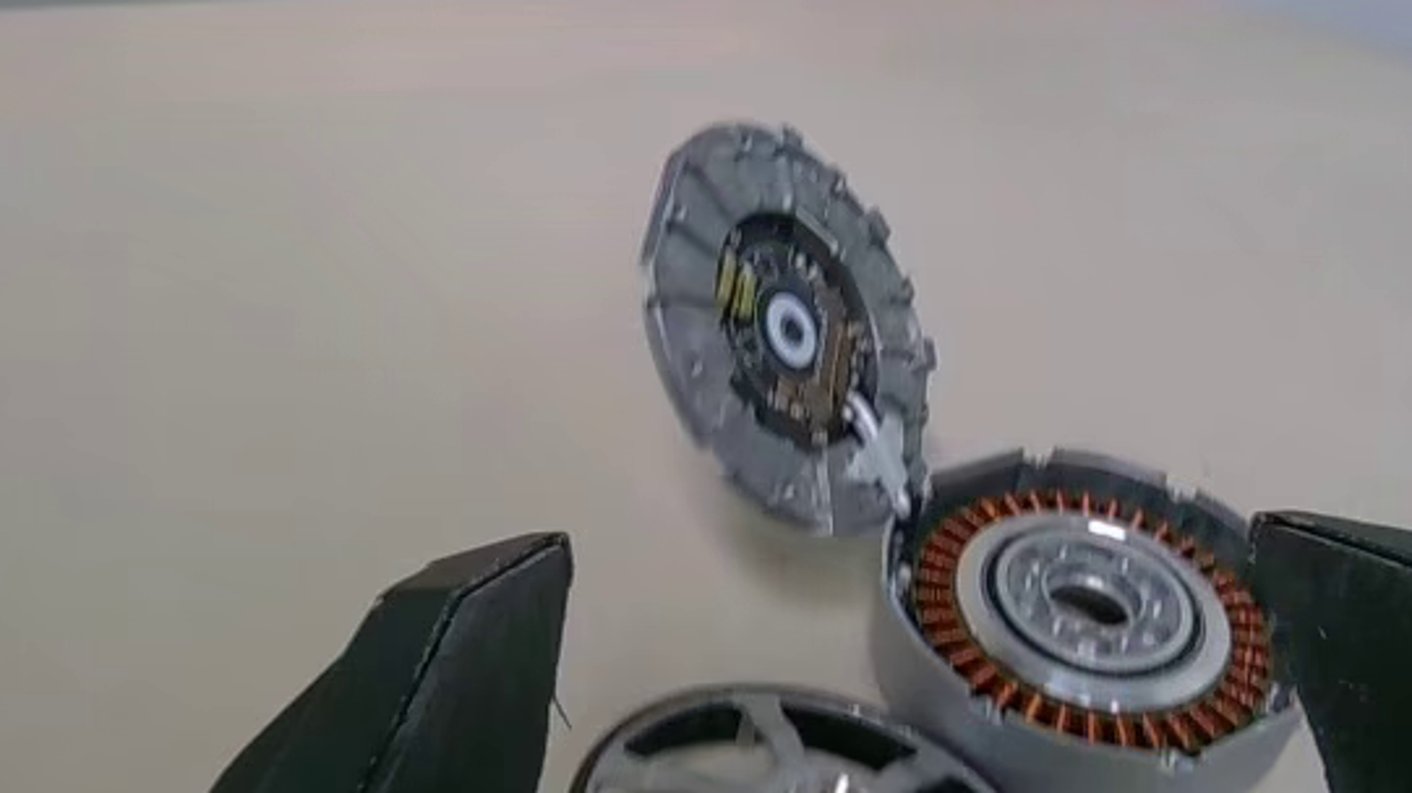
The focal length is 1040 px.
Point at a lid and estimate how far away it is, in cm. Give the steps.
Location: (792, 353)
Opposite edges: (707, 132), (865, 527)
Span in pixels = sqrt((865 - 707)^2 + (527 - 132)^2) = 425 px
Actual span: about 8.5 cm
Depth = focal length * actual span / span in pixels = 1040 * 8.5 / 425 = 20.8 cm
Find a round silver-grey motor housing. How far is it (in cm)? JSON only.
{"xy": [1071, 629], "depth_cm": 20.0}
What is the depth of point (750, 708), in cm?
18.3
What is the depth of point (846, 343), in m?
0.228
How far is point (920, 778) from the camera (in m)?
0.174
